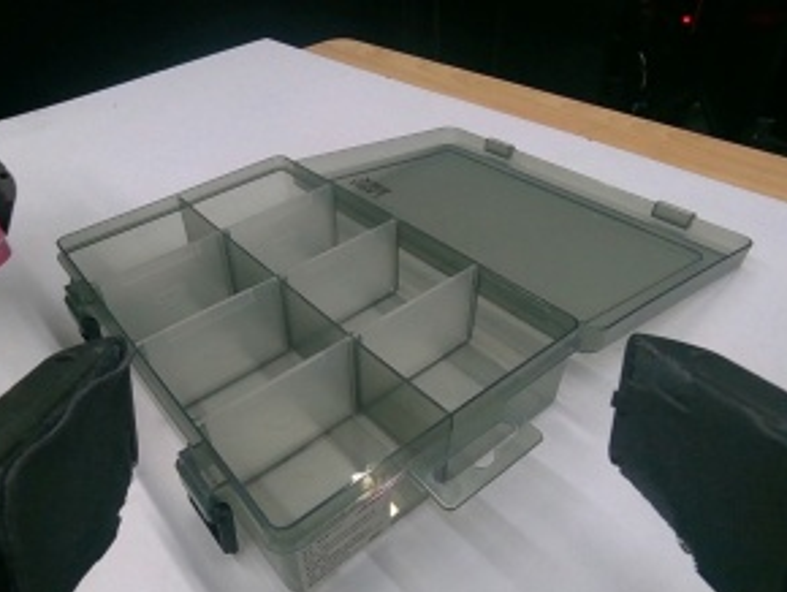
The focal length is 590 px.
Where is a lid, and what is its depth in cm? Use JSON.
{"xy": [611, 251], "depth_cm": 30.5}
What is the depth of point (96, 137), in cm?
47.9
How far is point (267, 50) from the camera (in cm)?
62.0
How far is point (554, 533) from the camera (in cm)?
19.3
